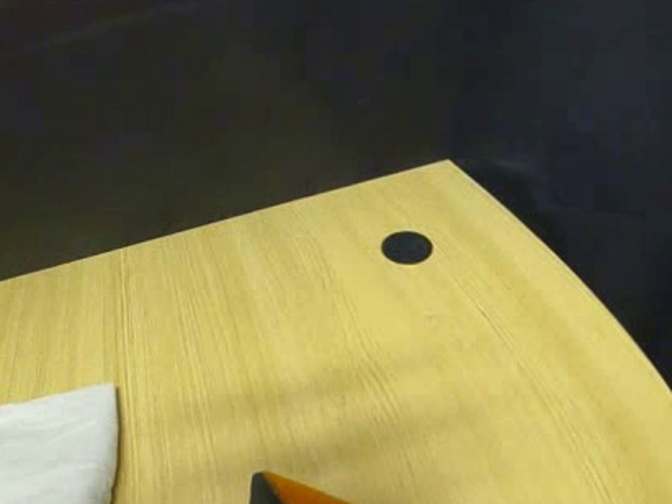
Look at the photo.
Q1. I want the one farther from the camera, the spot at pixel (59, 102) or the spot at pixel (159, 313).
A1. spot at pixel (159, 313)

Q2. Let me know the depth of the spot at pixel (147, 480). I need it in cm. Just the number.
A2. 34.5

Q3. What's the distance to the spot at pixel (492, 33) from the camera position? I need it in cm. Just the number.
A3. 50.8

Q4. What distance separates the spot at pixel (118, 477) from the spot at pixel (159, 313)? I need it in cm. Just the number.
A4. 20.1

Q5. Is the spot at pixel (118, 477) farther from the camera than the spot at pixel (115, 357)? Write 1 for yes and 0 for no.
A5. 0

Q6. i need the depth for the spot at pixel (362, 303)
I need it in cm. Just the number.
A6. 48.3

